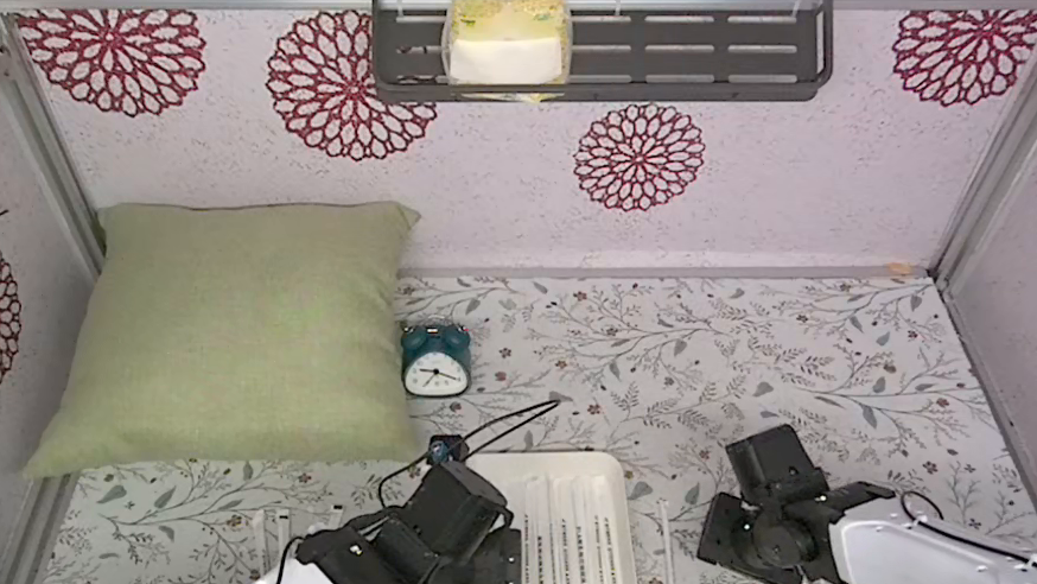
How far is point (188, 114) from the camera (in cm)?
108.8
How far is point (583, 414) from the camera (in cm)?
109.2
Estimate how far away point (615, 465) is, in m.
1.002
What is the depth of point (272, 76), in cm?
104.9
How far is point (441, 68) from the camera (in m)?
0.920
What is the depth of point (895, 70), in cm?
106.4
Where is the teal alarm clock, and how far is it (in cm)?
(437, 360), 106.9 cm
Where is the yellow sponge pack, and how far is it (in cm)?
(501, 42), 92.1 cm
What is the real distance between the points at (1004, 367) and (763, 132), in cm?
45.6
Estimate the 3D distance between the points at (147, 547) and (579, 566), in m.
0.474
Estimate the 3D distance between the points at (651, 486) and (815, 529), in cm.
35.5
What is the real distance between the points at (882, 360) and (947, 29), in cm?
40.5
